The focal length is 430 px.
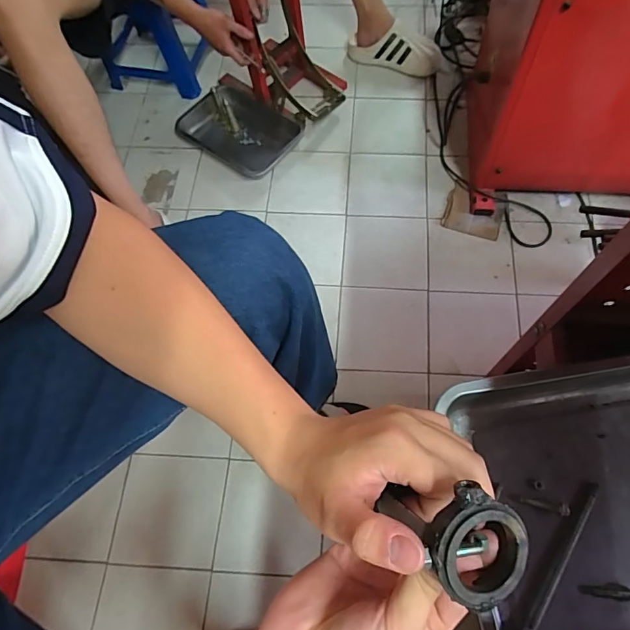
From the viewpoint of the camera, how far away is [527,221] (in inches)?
38.94

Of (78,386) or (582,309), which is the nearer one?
(78,386)

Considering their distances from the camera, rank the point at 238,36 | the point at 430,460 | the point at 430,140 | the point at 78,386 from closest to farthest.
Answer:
the point at 430,460, the point at 78,386, the point at 238,36, the point at 430,140

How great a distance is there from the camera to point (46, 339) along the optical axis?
14.19 inches

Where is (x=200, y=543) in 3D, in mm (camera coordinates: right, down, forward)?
(-213, 432, 807)

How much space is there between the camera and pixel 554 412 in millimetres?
434

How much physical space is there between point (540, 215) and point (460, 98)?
0.372 m

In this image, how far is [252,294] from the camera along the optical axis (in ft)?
1.292

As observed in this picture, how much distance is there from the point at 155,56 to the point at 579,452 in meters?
1.438

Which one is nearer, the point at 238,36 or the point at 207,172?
the point at 238,36

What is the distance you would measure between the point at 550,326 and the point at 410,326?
18.33 inches

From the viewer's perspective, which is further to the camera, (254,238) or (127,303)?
(254,238)

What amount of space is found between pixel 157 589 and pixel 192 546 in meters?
0.087

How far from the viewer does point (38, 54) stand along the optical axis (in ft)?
2.601

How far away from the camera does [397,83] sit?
3.933 ft

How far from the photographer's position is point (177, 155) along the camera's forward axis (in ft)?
3.813

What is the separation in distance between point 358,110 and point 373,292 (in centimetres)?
53.9

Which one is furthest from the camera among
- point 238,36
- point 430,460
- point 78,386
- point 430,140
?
point 430,140

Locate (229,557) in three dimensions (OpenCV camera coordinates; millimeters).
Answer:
(-157, 453, 793)

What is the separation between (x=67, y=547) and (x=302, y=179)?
941 mm

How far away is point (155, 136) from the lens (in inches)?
47.43

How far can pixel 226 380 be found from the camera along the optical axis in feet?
0.954

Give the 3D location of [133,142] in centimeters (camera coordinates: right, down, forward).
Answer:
(-46.8, -44.7, 118.8)
